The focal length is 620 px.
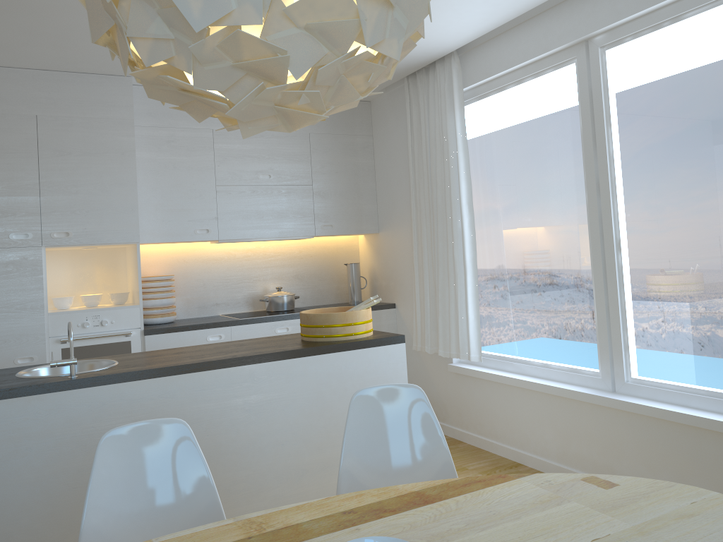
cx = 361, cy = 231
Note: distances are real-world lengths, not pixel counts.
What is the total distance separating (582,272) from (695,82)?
3.82 ft

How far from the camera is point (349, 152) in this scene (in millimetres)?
5324

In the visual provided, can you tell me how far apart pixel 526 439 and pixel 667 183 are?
179 centimetres

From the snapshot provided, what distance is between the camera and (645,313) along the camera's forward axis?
10.5 ft

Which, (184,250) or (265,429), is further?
(184,250)

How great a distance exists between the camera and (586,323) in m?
3.54

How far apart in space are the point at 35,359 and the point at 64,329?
24cm

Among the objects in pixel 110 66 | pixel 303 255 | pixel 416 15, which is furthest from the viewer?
pixel 303 255

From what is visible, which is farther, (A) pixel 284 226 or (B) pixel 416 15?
(A) pixel 284 226

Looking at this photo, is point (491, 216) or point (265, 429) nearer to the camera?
point (265, 429)

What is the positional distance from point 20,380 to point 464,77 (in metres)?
3.19

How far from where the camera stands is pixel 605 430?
3331 mm

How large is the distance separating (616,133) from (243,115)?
2.78 m

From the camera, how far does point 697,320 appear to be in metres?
2.95

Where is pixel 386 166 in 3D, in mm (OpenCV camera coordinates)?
(211, -544, 5253)

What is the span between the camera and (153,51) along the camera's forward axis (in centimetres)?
94

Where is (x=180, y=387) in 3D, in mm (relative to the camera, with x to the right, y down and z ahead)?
(-757, 650, 2611)

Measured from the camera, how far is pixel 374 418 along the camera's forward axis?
85.4 inches

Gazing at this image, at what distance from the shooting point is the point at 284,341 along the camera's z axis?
10.4 feet

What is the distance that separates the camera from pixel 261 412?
2765mm

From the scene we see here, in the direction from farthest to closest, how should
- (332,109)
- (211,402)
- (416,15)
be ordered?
(211,402)
(332,109)
(416,15)

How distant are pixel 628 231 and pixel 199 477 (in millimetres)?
2450

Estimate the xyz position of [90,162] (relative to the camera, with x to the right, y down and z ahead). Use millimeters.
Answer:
(-1809, -461, 4176)
